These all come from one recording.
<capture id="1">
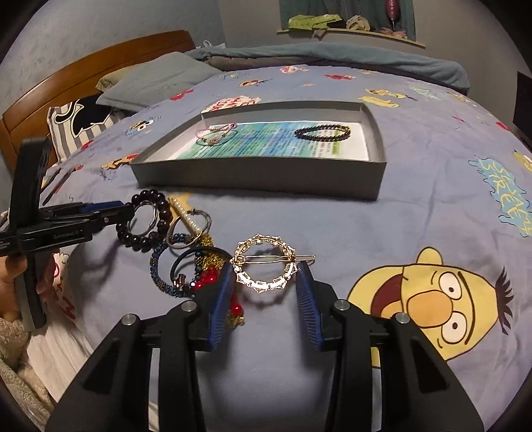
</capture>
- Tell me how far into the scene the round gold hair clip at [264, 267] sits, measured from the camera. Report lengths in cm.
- 13.8 centimeters
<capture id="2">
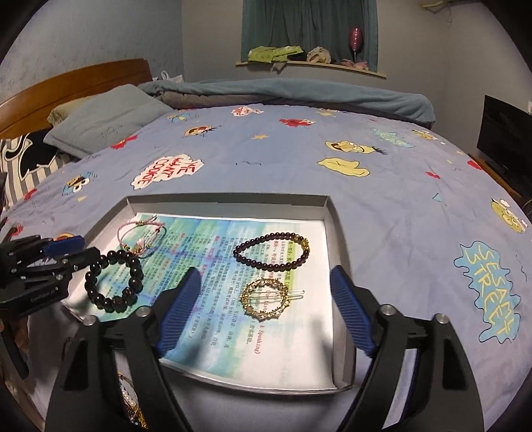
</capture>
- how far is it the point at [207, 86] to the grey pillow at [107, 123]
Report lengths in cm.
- 63.3 centimeters
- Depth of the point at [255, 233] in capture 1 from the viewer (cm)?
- 15.6 centimeters
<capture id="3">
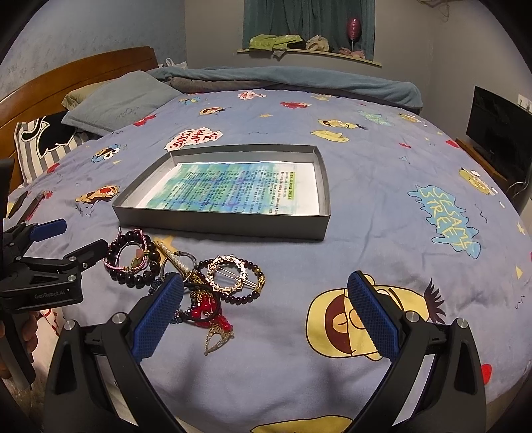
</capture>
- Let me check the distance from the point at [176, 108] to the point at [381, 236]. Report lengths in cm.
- 96.3 centimeters
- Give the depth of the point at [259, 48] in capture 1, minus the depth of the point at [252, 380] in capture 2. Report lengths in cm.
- 85.6 centimeters
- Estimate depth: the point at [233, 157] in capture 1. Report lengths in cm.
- 16.7 centimeters
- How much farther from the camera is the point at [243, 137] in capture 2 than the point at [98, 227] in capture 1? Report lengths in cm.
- 37.8 centimeters
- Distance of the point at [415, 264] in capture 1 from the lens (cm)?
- 10.6 centimeters
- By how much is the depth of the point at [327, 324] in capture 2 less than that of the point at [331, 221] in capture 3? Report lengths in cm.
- 10.8 centimeters
